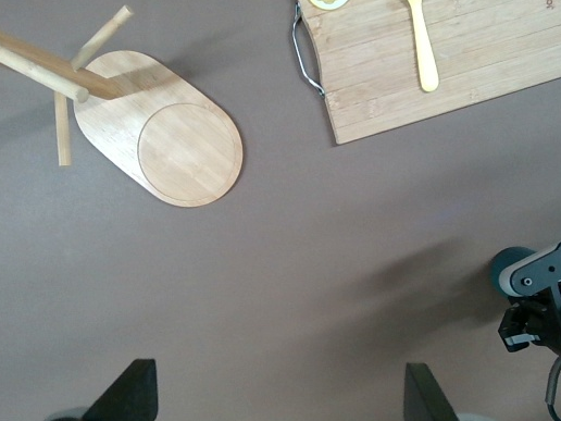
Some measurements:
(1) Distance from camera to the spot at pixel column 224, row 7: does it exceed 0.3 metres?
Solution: yes
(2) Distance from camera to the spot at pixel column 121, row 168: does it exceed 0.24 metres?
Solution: yes
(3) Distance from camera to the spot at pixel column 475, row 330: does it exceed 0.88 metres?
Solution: no
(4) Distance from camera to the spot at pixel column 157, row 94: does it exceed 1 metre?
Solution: no
